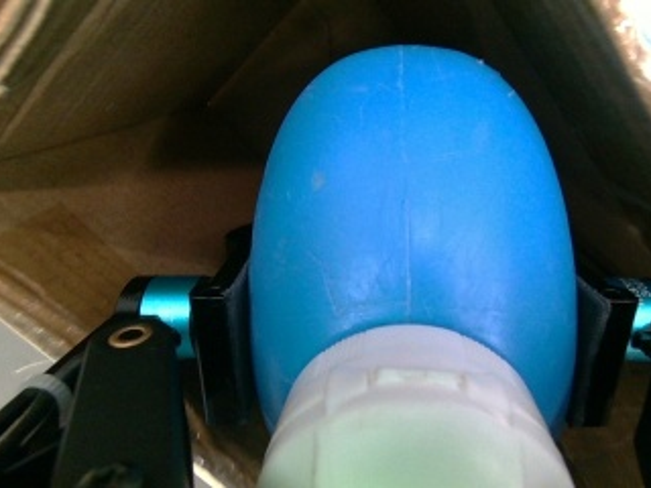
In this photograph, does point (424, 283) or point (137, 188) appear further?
point (137, 188)

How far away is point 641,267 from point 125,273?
11.3cm

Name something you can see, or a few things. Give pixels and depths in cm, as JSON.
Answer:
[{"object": "blue bottle", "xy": [411, 234], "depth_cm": 7.1}]

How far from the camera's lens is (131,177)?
124 mm

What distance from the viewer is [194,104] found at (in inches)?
7.55

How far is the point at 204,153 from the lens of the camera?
0.567 feet

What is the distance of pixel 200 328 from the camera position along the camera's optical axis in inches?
3.00

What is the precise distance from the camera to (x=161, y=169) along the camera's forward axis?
0.140m

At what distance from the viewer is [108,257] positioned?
0.086 m

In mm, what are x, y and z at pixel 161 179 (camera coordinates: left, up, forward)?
(49, 19, 136)

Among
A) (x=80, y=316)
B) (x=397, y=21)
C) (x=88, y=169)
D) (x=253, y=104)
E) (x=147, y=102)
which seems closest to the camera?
(x=80, y=316)

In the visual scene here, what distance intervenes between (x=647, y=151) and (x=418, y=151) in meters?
0.038

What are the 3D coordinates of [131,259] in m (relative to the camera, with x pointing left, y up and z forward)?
(0.045, -0.004, 0.104)

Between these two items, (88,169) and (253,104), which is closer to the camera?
(88,169)

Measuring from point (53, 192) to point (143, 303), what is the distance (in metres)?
0.040

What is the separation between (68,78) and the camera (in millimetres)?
81

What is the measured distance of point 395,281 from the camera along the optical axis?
7.1cm
